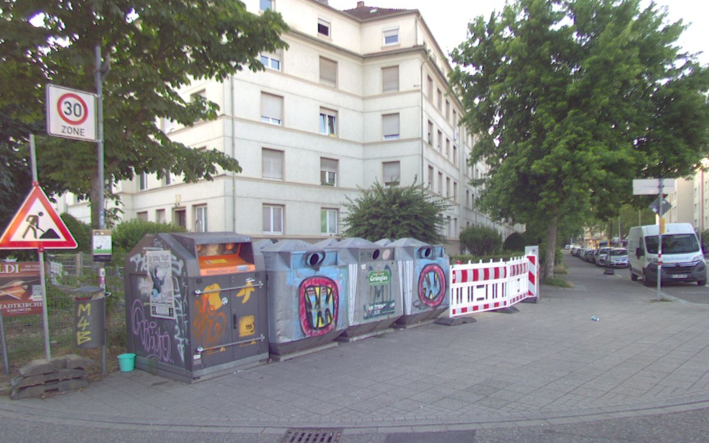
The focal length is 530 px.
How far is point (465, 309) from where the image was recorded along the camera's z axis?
1037cm

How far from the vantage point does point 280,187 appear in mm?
29754

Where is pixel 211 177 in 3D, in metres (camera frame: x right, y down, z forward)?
(-2.54, -0.76, 9.39)

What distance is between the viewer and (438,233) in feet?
64.2

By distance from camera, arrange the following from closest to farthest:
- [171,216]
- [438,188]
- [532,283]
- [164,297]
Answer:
1. [164,297]
2. [532,283]
3. [171,216]
4. [438,188]

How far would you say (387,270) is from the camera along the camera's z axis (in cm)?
884

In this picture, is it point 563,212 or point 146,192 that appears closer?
point 563,212

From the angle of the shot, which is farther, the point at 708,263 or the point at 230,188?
the point at 230,188

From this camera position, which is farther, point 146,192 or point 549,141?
point 146,192

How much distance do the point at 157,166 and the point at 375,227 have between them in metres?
10.5

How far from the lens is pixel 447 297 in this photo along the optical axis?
33.4 ft

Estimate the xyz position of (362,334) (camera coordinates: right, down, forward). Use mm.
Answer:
(124, 1801, 8494)

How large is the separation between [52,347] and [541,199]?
1626 cm

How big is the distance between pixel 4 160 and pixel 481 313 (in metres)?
11.3

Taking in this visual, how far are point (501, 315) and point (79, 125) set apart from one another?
8.32 m

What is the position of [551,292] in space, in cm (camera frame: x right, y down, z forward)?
(635, 224, 1703)

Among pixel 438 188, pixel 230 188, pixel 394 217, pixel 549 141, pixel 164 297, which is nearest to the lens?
pixel 164 297

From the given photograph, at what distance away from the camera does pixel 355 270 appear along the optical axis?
26.9ft

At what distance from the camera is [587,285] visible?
2157 centimetres

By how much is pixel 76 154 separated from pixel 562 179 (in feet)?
47.7

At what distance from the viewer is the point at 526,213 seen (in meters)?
19.2

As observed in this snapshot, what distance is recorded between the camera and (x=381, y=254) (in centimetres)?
940

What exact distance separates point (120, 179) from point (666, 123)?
17689 mm
